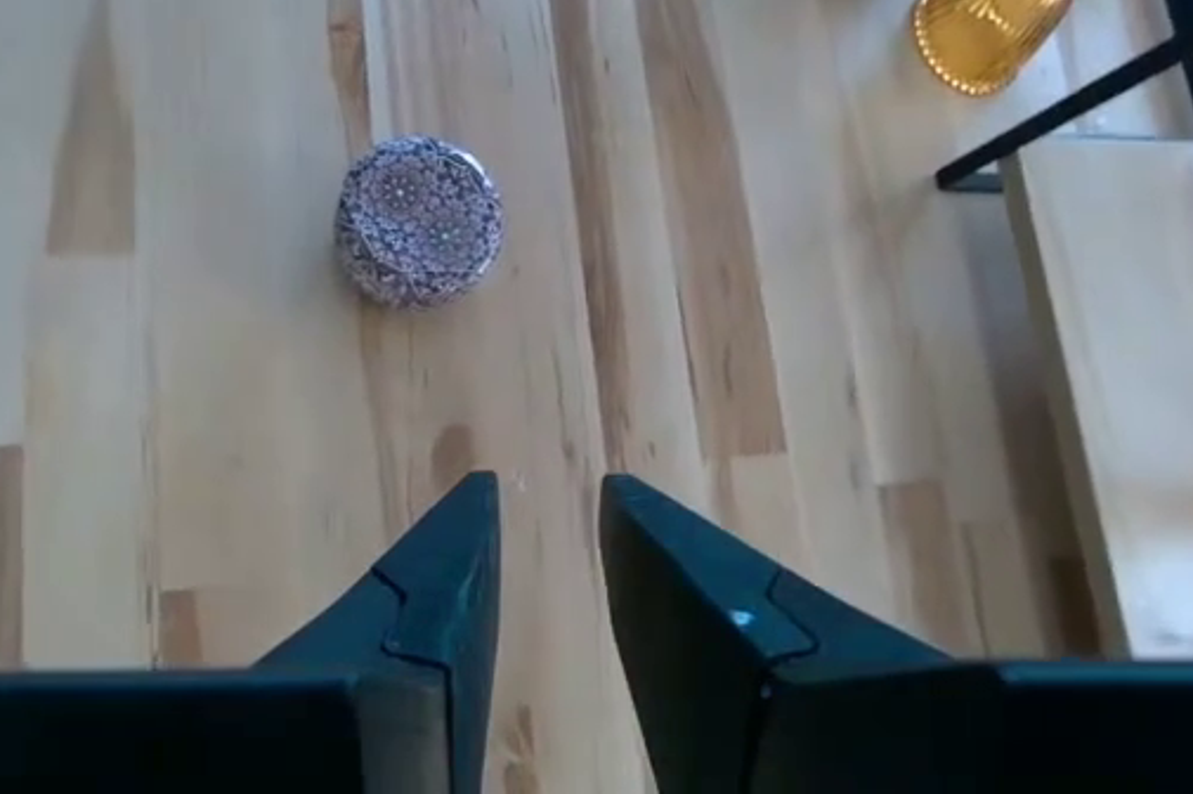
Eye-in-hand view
### how wide would u say the round holder at (419, 204) is
Measure in cm. Just the number.
6.1

### Seen from the camera, which is farther off, the round holder at (419, 204) or the ribbed amber holder at (986, 15)?
ribbed amber holder

